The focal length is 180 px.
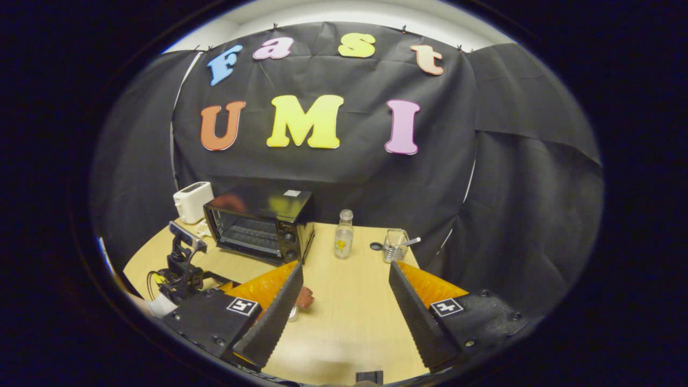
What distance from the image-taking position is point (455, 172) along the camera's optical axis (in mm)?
756

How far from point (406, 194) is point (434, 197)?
166 millimetres

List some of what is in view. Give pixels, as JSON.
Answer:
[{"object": "oven", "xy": [260, 223]}, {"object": "meat", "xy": [305, 296]}]

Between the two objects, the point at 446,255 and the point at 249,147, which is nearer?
the point at 249,147

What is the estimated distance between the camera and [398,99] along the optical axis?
2.157 ft

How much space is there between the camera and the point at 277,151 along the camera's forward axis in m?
0.757

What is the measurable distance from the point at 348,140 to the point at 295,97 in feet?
1.178

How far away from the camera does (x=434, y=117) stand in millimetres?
670

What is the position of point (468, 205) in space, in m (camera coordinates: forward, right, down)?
(0.753, 0.669, 0.047)

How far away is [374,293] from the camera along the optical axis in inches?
15.97

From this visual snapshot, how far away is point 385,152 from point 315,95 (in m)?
0.454

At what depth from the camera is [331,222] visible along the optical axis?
879mm

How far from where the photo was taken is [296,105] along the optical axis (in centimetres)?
68.1

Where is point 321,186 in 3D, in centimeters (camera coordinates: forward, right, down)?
(81.6, -11.4, -6.3)

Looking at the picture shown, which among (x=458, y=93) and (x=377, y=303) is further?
(x=458, y=93)

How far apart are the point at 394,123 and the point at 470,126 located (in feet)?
1.454

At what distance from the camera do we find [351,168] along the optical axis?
783 millimetres
